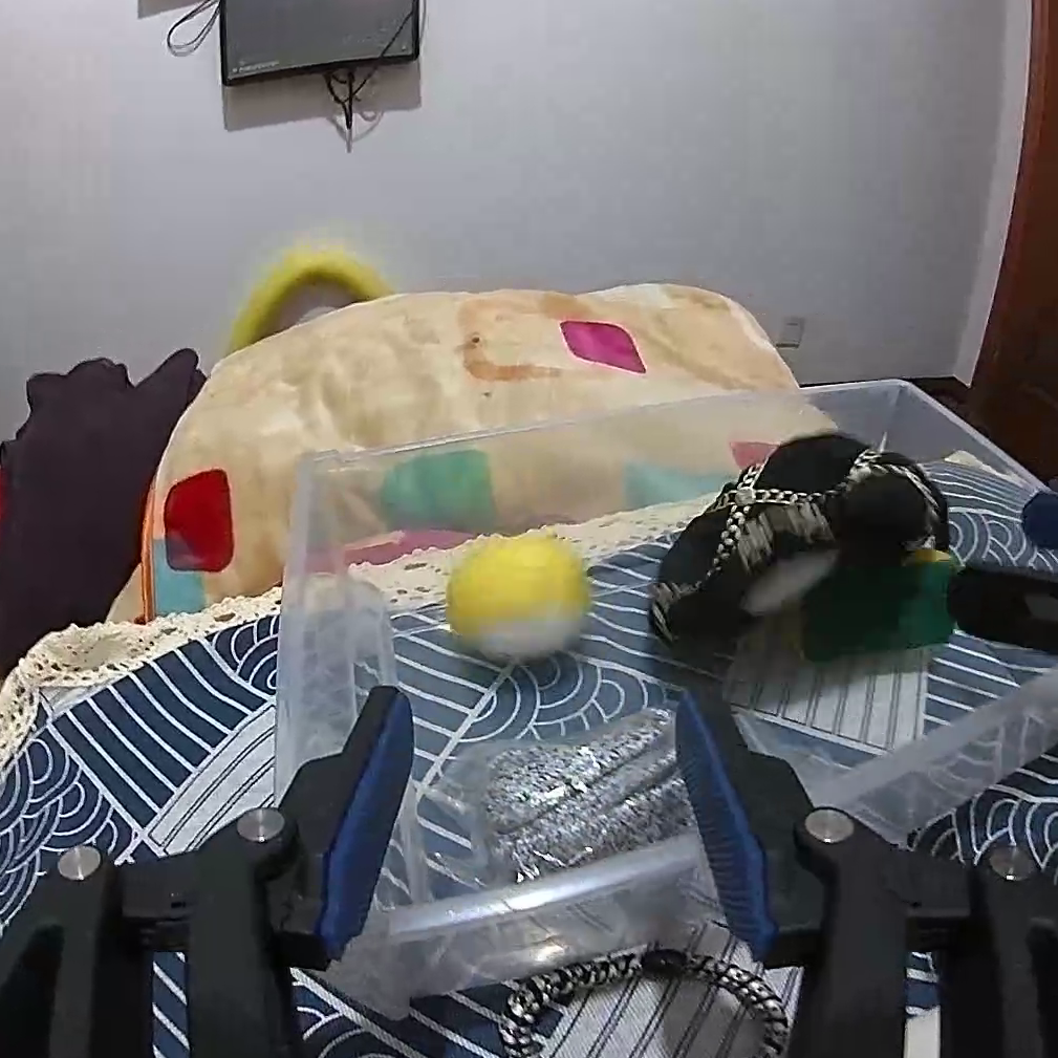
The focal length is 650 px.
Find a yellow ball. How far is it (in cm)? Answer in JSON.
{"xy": [520, 597], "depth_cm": 20.8}
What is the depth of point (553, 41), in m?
1.08
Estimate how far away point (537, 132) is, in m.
1.21
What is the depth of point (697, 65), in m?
1.18
